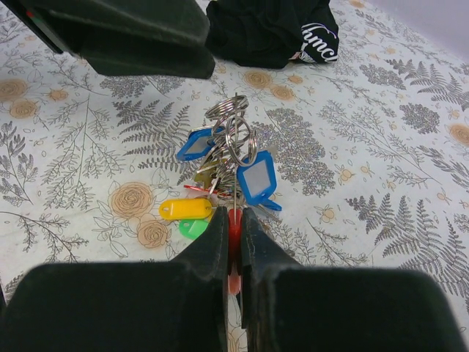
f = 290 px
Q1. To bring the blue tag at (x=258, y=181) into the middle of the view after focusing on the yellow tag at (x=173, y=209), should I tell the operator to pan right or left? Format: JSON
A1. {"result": "right"}

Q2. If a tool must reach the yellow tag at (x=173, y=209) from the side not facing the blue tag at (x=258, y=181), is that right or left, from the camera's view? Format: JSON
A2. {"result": "left"}

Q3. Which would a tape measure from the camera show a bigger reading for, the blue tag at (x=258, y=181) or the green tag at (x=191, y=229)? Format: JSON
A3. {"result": "the green tag"}

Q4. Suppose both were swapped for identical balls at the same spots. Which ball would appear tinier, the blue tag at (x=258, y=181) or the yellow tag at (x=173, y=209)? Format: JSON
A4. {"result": "the yellow tag"}

